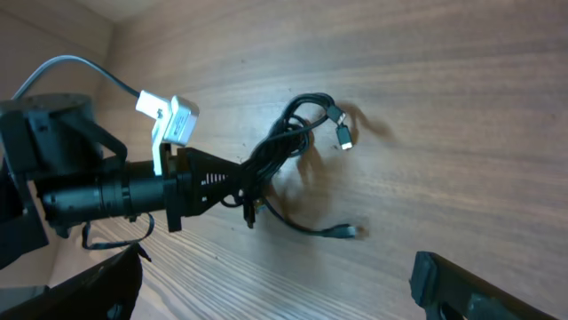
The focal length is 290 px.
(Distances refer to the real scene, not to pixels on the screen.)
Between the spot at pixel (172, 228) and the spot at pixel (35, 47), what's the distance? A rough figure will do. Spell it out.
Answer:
Seventy-eight centimetres.
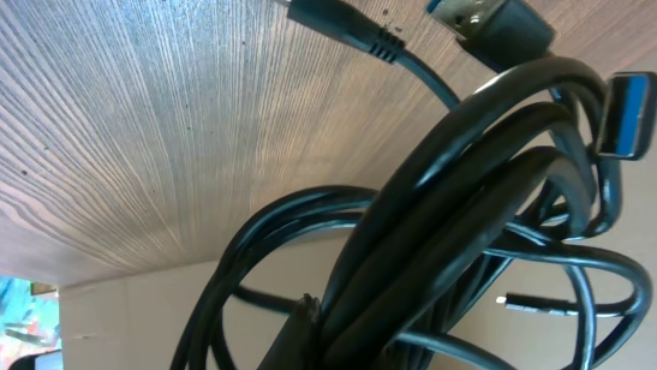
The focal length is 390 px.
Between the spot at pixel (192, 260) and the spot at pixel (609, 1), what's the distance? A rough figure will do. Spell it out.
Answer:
Eighty-three centimetres.
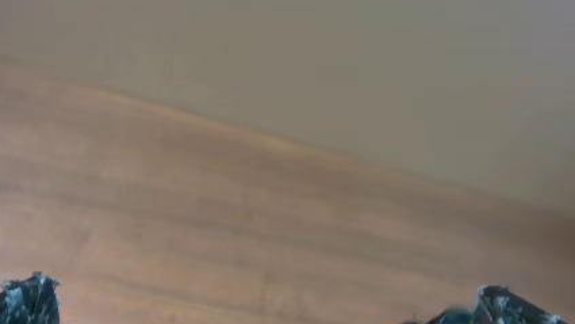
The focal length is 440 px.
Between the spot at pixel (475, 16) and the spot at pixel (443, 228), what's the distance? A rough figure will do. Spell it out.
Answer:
Twenty-nine centimetres.
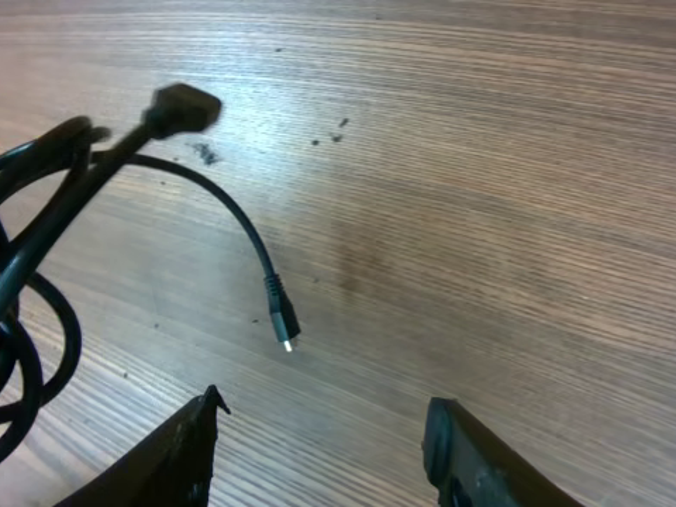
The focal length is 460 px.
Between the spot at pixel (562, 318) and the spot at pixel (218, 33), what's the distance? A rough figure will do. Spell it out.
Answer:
Twenty-nine centimetres.
